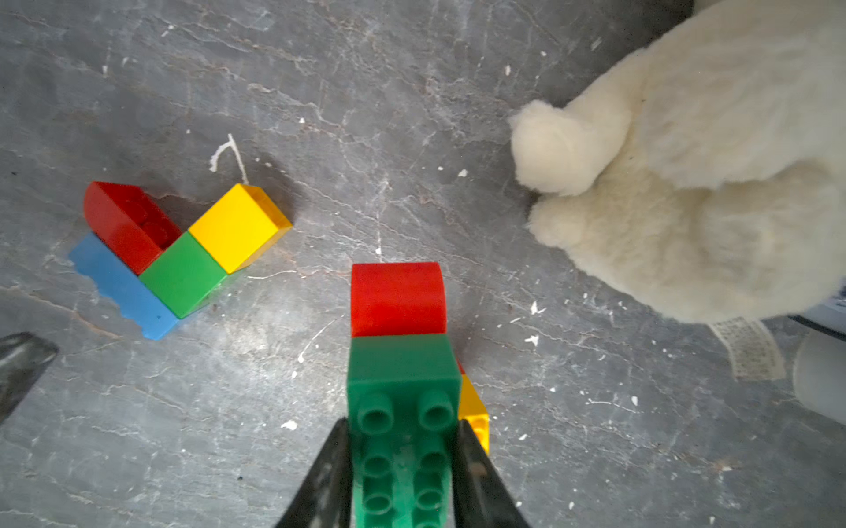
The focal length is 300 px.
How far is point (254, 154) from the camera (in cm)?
19.0
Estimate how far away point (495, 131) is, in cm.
20.3
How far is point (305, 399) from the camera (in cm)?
22.2
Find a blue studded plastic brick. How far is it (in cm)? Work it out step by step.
Location: (98, 262)
Edge pixels: (112, 299), (135, 275)
Size in the image = √((135 − 112)² + (299 − 275)²) = 33 px
True size ≈ 1.9 cm
Depth = focal length × true size ÷ size in the image = 300 × 1.9 ÷ 33 = 17.3 cm
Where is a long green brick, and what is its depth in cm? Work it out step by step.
Location: (403, 378)
Edge pixels: (350, 431), (455, 431)
Size in the image = 455 − 350 = 105 px
True size ≈ 3.1 cm
Depth = focal length × true size ÷ size in the image = 300 × 3.1 ÷ 105 = 8.9 cm
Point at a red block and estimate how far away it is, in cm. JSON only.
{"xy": [128, 221], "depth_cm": 16.2}
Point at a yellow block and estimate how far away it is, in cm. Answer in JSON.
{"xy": [242, 226], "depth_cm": 16.7}
